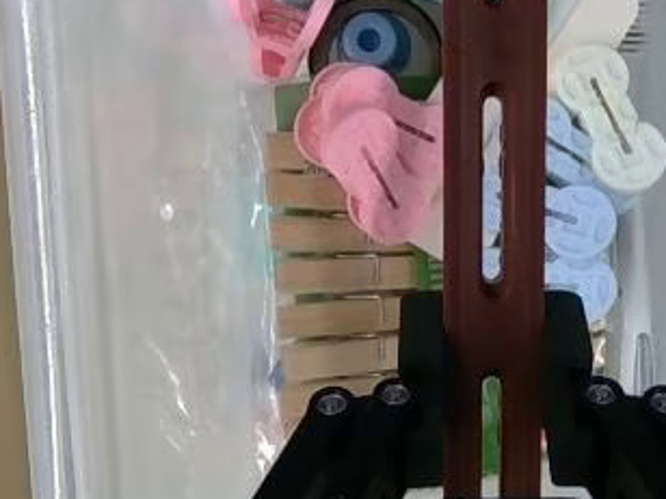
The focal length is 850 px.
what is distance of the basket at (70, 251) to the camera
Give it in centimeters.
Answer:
21.4 cm
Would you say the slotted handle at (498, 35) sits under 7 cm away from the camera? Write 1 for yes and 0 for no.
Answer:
0
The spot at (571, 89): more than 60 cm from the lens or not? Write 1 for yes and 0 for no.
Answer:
0
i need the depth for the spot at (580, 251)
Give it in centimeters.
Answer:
30.5 cm
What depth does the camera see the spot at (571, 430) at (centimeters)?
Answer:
15.1 cm
